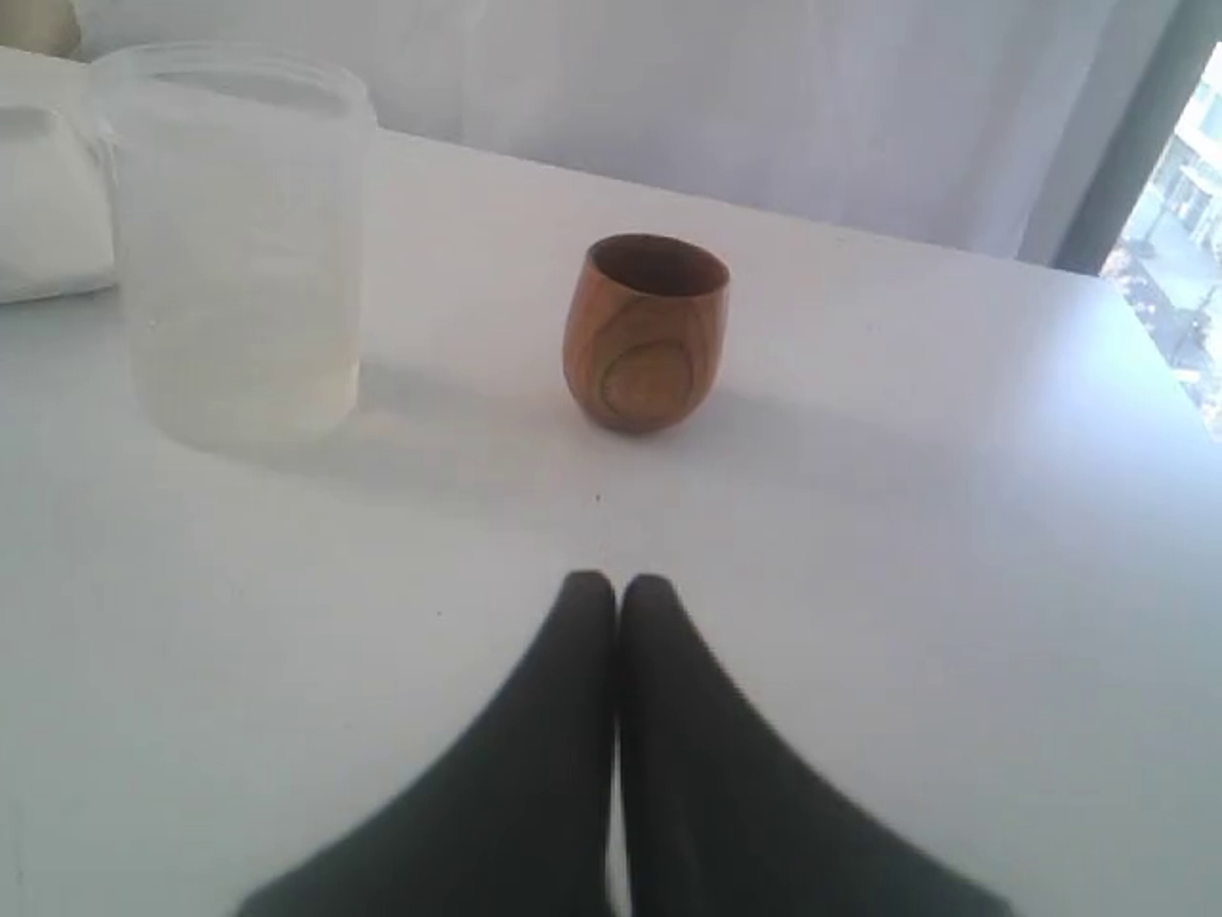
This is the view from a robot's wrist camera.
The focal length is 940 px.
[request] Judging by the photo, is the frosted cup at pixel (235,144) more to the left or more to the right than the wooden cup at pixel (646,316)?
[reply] Left
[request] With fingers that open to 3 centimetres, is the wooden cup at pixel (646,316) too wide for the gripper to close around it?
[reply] Yes
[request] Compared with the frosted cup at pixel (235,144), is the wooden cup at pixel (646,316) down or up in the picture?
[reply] Down
